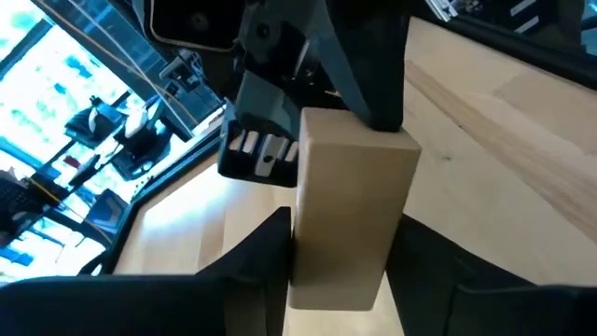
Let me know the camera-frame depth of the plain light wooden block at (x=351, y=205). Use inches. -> Somewhere near 3.2 in.
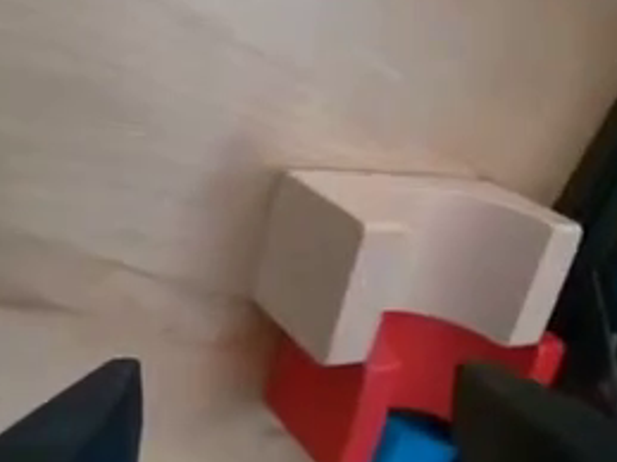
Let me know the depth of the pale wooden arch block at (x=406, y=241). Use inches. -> Somewhere near 6.1 in.
